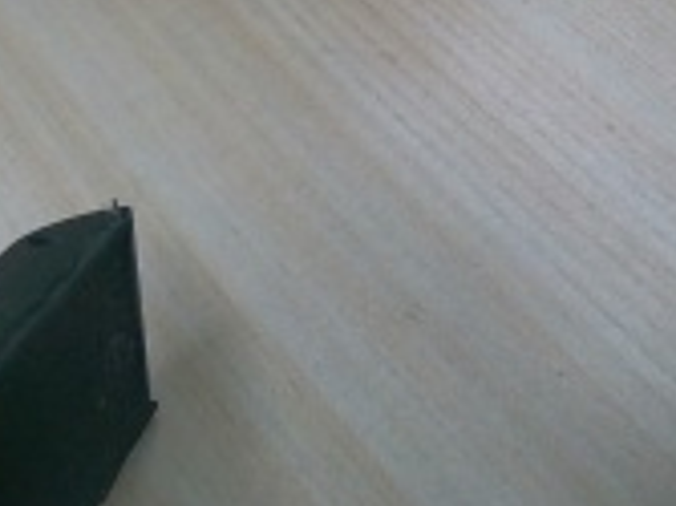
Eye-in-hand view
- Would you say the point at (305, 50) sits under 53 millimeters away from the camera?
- No.
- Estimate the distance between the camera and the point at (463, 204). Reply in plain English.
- Its depth is about 113 millimeters.
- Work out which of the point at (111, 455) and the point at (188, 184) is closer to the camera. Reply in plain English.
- Looks like the point at (111, 455).
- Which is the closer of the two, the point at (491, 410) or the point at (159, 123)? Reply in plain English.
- The point at (491, 410) is nearer the lens.
